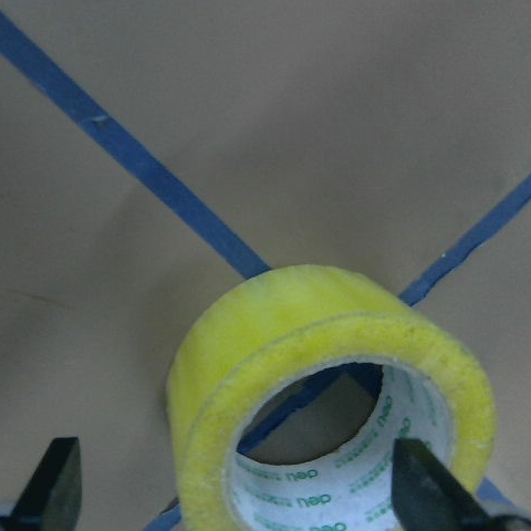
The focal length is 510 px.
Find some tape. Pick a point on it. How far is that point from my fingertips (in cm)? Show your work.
Where the fingertips would meet: at (231, 451), depth ~ 16.0 cm
Tape: at (298, 321), depth ~ 16.7 cm
Ahead = object depth - fingertip depth = 16.7 - 16.0 = 0.7 cm
Right of the fingertips ~ 2.2 cm
Down from the fingertips ~ -4.0 cm
Straight-line distance = sqrt(ahead**2 + right**2 + down**2) = sqrt(0.7**2 + 2.2**2 + (-4.0)**2) = 4.6 cm
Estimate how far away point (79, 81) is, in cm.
17.8
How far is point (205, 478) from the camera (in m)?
0.17
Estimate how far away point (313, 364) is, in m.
0.16
